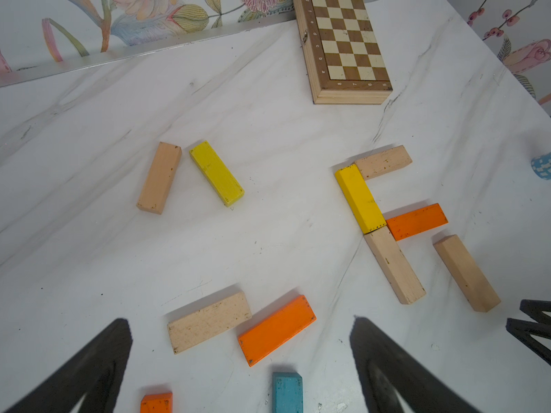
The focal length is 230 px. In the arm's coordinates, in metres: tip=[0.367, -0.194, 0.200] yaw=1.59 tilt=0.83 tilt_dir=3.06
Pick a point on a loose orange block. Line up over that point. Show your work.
Loose orange block: at (276, 329)
Going straight down, the gripper lands at: (226, 307)
Offset right in the picture ≈ 0.056 m
Offset up in the picture ≈ -0.021 m
Picture right, in the arm's axes = (cos(yaw), sin(yaw)) = (cos(1.59), sin(1.59)) = (-0.019, 1.000)
Picture up, in the arm's axes = (-sin(yaw), cos(yaw)) = (-1.000, -0.019)
Move = offset right · picture right + offset up · picture up = 0.056 · (-0.019, 1.000) + (-0.021) · (-1.000, -0.019) = (0.020, 0.056) m
New position = tip + move = (0.367, -0.194) + (0.020, 0.056) = (0.387, -0.138) m
Length of the move = √(0.020² + 0.056²) = 0.059 m
Already lined up (within 0.02 m)? 0.059 ≥ 0.02, so no
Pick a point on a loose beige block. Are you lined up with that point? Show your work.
Loose beige block: at (210, 322)
Going straight down, the gripper lands at: (226, 307)
Offset right in the picture ≈ -0.017 m
Offset up in the picture ≈ -0.014 m
Picture right, in the arm's axes = (cos(yaw), sin(yaw)) = (cos(1.59), sin(1.59)) = (-0.019, 1.000)
Picture up, in the arm's axes = (-sin(yaw), cos(yaw)) = (-1.000, -0.019)
Move = offset right · picture right + offset up · picture up = -0.017 · (-0.019, 1.000) + (-0.014) · (-1.000, -0.019) = (0.014, -0.017) m
New position = tip + move = (0.367, -0.194) + (0.014, -0.017) = (0.381, -0.211) m
Length of the move = √(0.014² + (-0.017)²) = 0.022 m
Lined up (within 0.02 m)? 0.022 ≥ 0.02, so no
